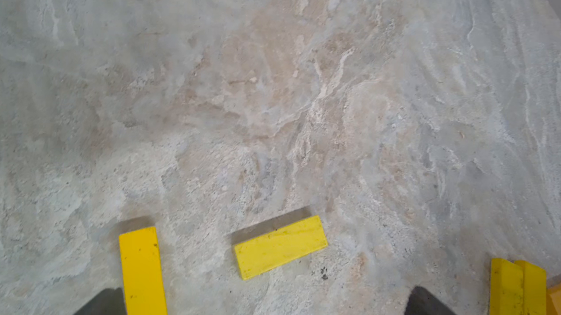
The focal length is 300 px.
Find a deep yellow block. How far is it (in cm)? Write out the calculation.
Location: (508, 275)
Edges: (489, 309), (523, 309)
Size in pixels = 523 − 489 = 34 px
True size ≈ 3.8 cm
Depth = focal length × true size ÷ size in pixels = 300 × 3.8 ÷ 34 = 33.5 cm
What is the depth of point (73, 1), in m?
0.301
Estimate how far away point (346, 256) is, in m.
0.297
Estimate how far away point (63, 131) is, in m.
0.263
